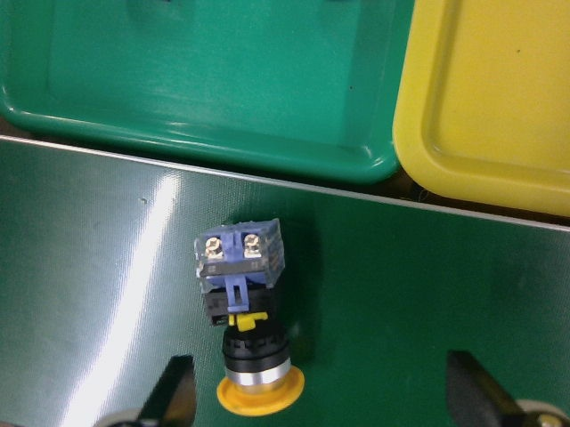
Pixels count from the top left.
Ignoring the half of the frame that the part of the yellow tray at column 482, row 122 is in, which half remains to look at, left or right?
left

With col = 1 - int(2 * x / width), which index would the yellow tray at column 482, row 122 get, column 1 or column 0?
column 0

